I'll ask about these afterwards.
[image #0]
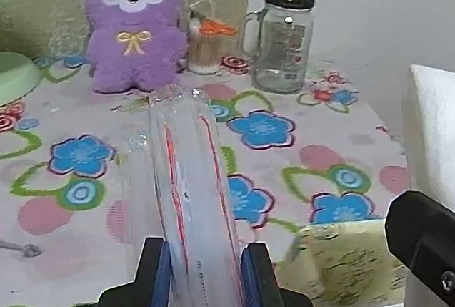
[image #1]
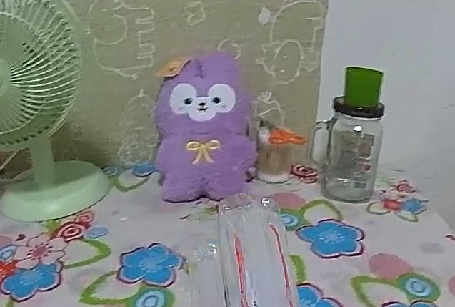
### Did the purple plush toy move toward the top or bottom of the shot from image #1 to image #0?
top

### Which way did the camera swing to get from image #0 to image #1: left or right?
left

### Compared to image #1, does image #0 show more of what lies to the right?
yes

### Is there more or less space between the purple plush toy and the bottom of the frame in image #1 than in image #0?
less

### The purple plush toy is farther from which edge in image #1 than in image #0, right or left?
left

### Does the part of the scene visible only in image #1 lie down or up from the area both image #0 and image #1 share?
up

